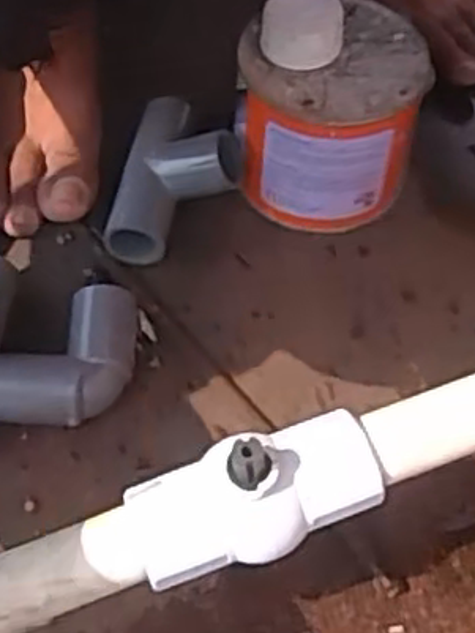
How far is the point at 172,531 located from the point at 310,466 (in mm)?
53

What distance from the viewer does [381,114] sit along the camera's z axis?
1.596 feet

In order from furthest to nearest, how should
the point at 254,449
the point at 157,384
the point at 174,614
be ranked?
1. the point at 157,384
2. the point at 174,614
3. the point at 254,449

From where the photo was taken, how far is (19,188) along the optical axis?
53.9 cm

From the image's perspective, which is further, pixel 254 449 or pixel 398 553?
pixel 398 553

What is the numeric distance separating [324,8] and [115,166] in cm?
15.8

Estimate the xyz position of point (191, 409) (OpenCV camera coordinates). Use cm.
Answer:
(-2.3, 4.5, 49.1)

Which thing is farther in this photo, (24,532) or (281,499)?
(24,532)

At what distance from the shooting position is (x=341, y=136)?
1.589ft

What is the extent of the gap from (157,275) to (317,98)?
128 mm

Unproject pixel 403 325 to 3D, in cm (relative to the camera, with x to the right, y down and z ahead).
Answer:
(8.5, 0.4, 51.7)

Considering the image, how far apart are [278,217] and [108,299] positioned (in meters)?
0.116

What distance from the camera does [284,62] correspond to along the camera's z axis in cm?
49.2

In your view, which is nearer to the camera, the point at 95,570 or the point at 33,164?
the point at 95,570

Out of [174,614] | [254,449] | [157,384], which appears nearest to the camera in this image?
[254,449]

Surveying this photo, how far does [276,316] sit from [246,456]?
18.9 centimetres

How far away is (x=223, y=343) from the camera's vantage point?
0.508 metres

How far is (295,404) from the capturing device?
0.494m

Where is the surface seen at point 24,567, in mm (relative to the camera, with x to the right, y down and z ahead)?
(-74, 86, 347)

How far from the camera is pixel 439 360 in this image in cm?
51.1

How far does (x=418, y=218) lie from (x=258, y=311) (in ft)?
0.375

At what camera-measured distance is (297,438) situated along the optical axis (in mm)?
363

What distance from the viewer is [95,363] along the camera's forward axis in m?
0.472
